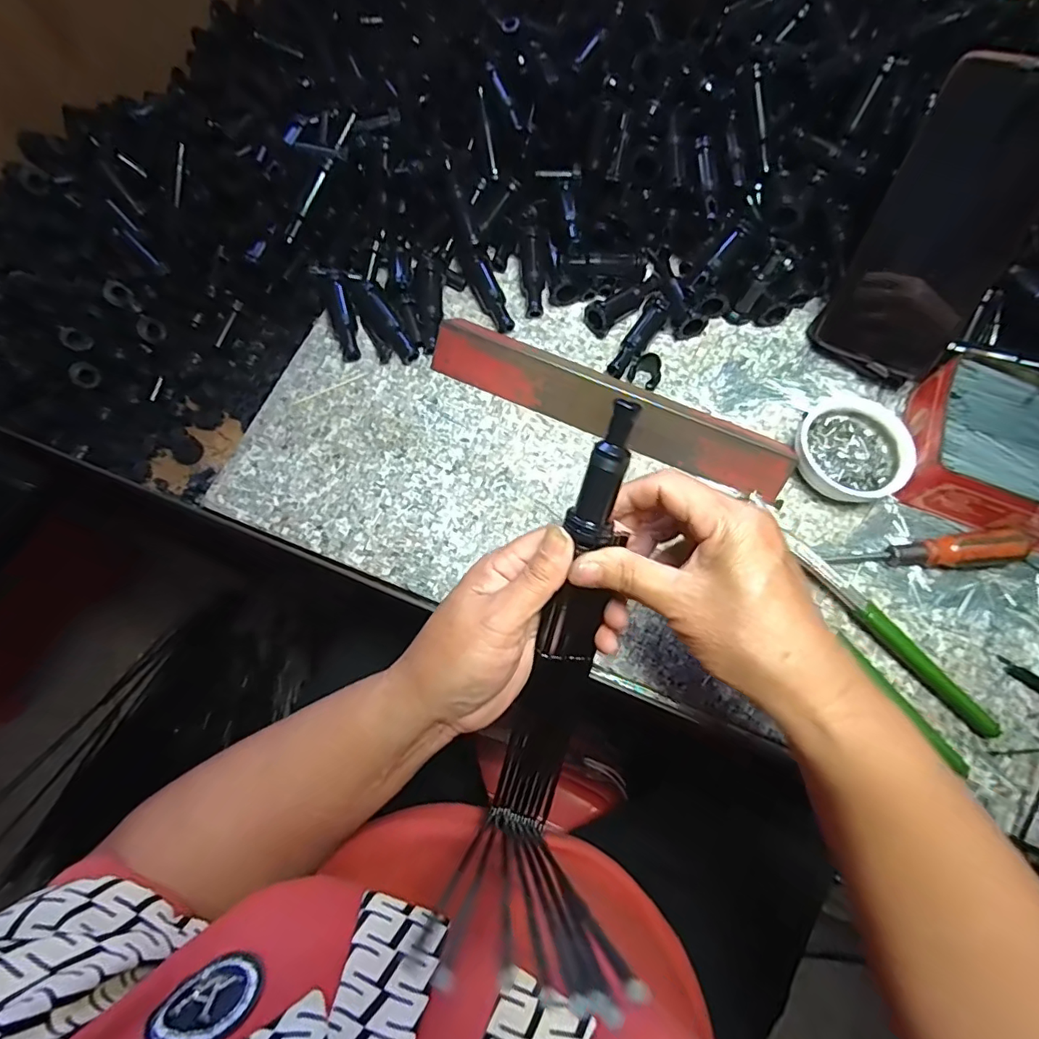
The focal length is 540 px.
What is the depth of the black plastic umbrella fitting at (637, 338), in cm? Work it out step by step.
Edges: (664, 299), (615, 377)
Physical size ~ 6.8 cm
Size in pixels = sqrt((664 - 615)**2 + (377 - 299)**2) = 92 px
Depth = focal length * physical size / size in pixels = 540 * 6.8 / 92 = 39.9 cm
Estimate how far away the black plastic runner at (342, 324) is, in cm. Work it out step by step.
Edges: (330, 275), (354, 361)
Physical size ~ 6.6 cm
Size in pixels = sqrt((354 - 330)**2 + (361 - 275)**2) = 89 px
Depth = focal length * physical size / size in pixels = 540 * 6.6 / 89 = 40.0 cm
